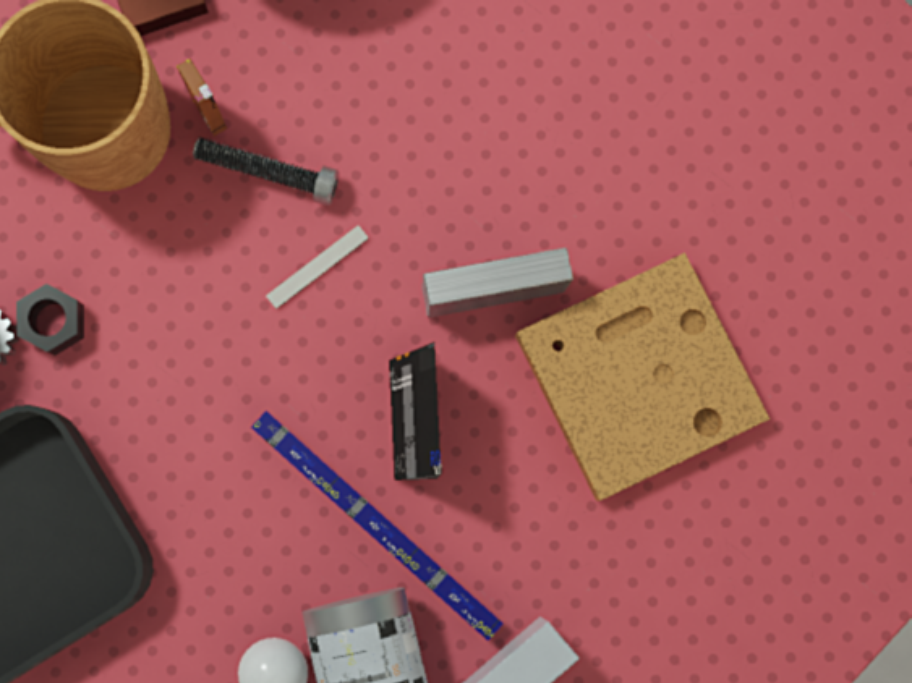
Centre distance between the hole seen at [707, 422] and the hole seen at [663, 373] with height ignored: 0.04 m
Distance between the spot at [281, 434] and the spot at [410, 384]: 0.09 m
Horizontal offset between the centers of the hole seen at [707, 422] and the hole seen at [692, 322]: 0.06 m
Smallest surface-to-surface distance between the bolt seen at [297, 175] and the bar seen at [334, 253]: 0.02 m
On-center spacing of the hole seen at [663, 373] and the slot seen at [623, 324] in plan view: 0.04 m
